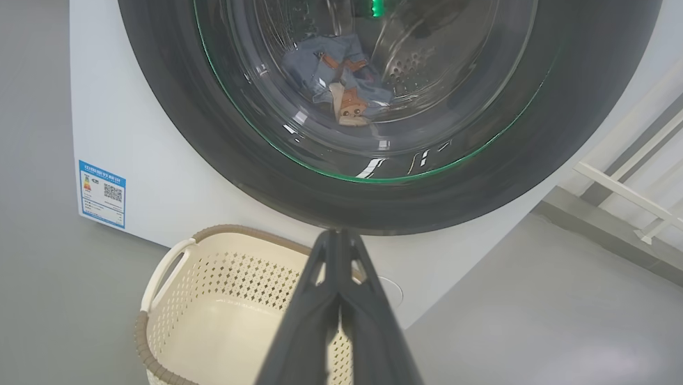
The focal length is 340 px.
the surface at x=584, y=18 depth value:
11.2 in
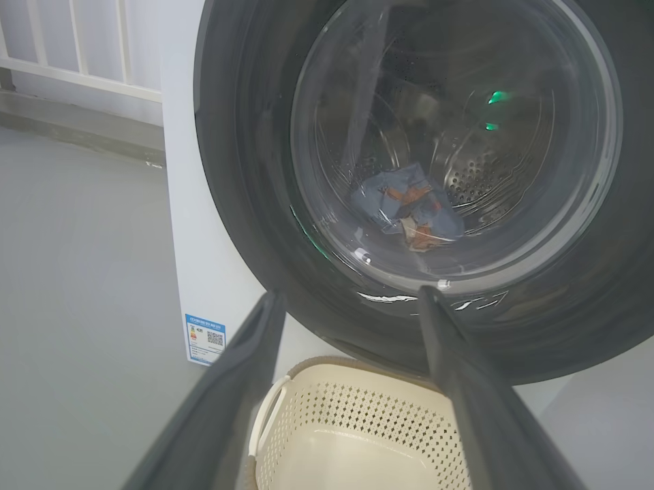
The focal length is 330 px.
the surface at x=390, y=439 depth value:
20.8 in
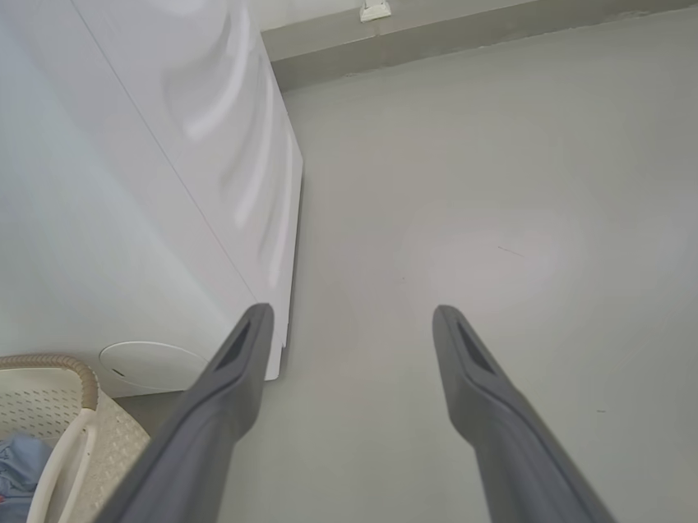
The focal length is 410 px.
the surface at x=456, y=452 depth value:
14.7 in
